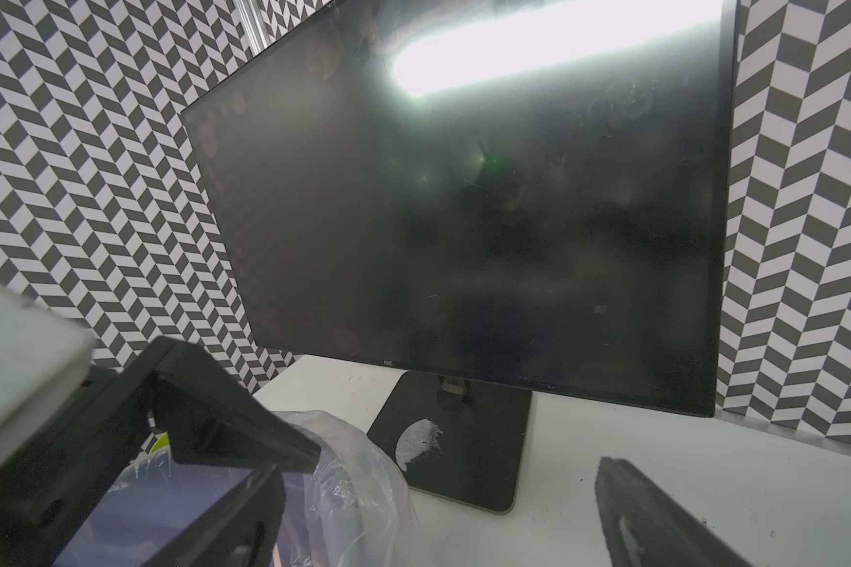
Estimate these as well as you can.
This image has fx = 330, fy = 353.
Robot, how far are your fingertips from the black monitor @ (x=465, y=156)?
Looks like 23.3 cm.
